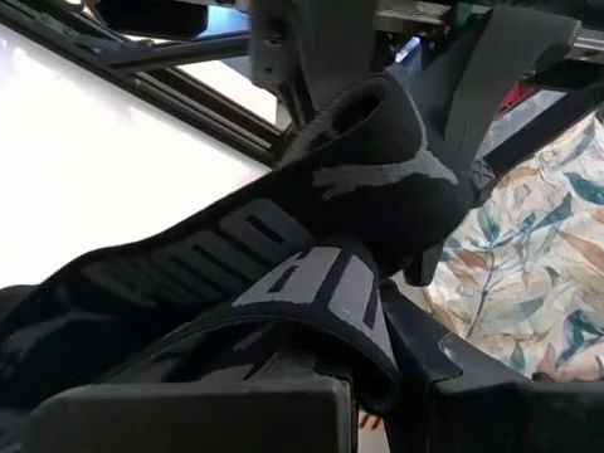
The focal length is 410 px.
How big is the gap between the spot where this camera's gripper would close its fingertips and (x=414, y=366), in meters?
0.045

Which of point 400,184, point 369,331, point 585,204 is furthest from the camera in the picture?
point 585,204

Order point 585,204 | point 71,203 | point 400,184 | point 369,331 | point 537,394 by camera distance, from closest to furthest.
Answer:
point 537,394 → point 369,331 → point 400,184 → point 71,203 → point 585,204

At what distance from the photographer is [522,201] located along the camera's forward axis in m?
2.094

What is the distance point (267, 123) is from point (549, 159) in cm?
201.2

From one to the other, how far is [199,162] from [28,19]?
8.77 inches

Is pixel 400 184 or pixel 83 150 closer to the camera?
pixel 400 184

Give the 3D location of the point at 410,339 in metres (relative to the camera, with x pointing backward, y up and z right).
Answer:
(-0.070, -0.020, 0.019)

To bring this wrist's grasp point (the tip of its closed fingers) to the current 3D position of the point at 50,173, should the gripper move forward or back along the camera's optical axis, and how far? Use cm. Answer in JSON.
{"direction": "forward", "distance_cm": 28.1}

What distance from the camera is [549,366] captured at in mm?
1832

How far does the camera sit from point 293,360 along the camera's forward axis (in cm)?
6.4

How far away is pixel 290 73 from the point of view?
13.5 centimetres

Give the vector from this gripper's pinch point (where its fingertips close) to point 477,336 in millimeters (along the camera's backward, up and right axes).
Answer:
(-2010, -570, 924)

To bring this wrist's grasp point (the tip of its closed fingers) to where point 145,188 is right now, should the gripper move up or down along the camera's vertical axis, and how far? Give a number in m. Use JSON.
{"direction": "up", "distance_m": 0.060}

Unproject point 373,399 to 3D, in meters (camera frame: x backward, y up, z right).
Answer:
(-0.068, -0.029, 0.012)

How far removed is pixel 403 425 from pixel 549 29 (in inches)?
4.64

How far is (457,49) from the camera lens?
0.118 meters

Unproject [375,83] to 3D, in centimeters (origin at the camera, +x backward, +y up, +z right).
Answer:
(-10.4, 3.7, 1.9)

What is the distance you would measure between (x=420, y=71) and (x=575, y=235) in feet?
7.013

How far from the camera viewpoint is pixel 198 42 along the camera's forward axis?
449 millimetres

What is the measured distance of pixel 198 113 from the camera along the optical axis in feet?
1.707

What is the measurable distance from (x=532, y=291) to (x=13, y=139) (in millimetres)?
2151

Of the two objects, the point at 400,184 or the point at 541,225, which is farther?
the point at 541,225

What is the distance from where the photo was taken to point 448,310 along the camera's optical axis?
2268 mm

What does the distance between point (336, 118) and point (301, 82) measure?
0.114 ft

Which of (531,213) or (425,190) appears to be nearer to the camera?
(425,190)

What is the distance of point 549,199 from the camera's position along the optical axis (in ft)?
6.520
